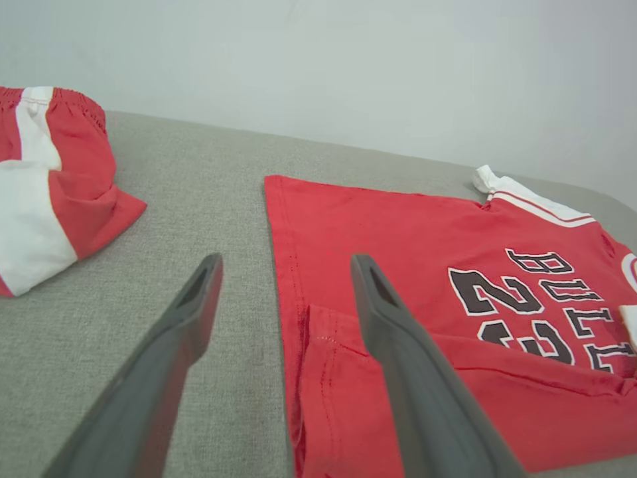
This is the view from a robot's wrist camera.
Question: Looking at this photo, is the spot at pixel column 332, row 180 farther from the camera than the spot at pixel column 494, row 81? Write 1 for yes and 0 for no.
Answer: 0

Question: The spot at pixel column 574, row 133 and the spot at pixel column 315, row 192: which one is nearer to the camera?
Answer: spot at pixel column 315, row 192

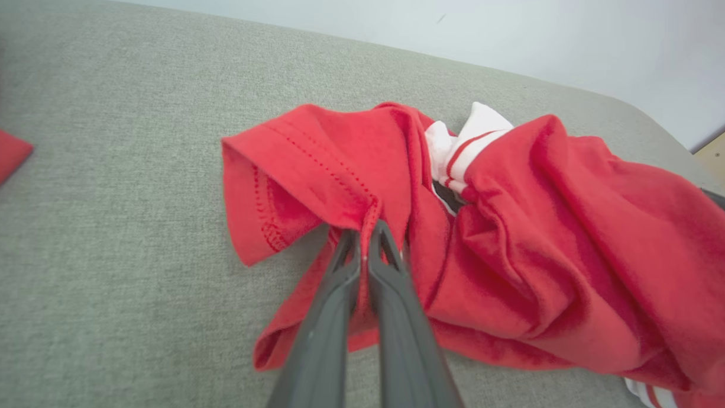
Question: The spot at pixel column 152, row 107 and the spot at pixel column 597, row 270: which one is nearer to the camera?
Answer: spot at pixel column 597, row 270

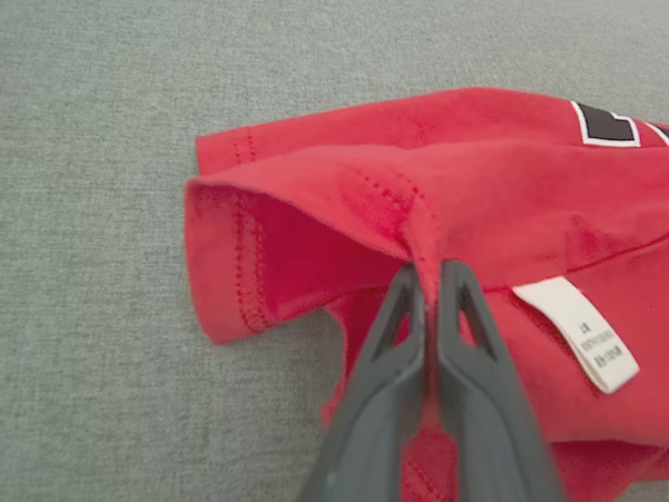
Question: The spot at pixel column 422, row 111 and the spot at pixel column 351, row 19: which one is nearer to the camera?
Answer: spot at pixel column 422, row 111

